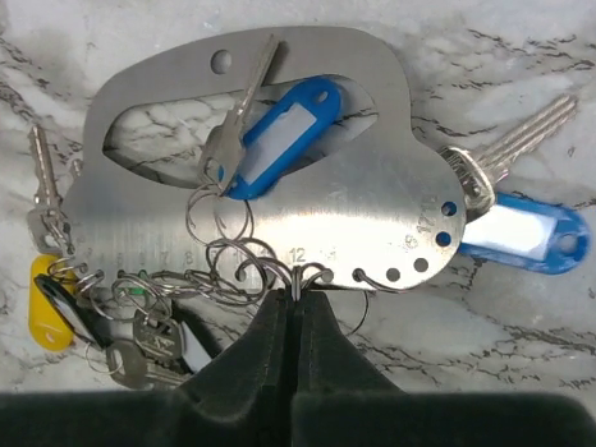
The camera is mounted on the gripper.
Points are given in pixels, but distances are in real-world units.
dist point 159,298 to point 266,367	12 cm
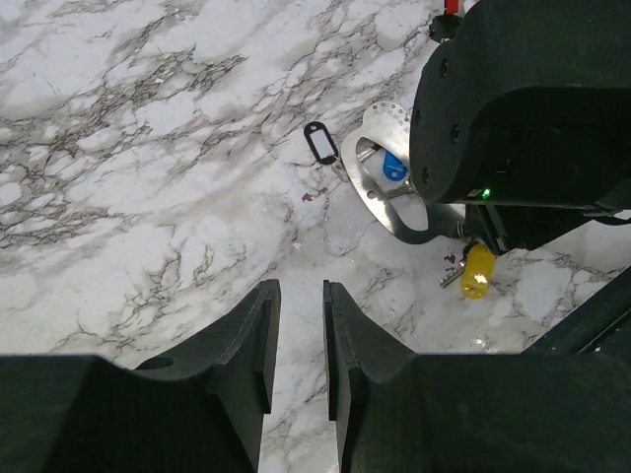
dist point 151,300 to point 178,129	16 cm
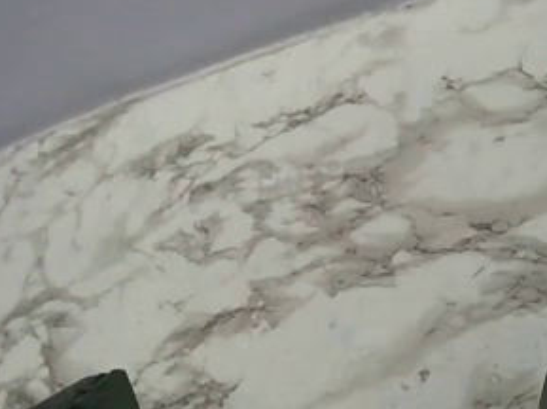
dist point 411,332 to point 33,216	45 cm
